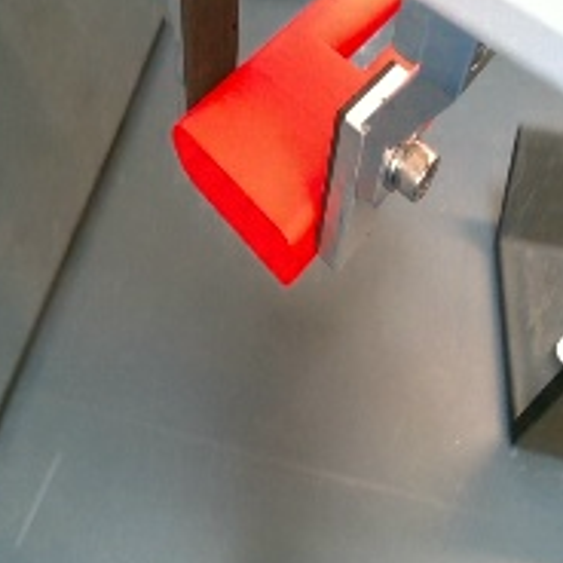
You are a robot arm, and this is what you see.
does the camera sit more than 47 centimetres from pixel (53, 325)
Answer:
Nope.
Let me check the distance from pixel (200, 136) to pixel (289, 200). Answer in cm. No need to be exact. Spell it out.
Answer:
Three centimetres.
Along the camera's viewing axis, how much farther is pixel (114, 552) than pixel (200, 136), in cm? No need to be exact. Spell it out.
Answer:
Three centimetres.
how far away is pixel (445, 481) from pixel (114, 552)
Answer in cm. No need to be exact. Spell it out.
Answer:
Thirteen centimetres.
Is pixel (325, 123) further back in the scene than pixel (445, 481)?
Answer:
Nope.
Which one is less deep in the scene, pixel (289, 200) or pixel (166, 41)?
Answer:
Pixel (289, 200).
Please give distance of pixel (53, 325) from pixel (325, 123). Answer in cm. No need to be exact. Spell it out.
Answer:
Fifteen centimetres.
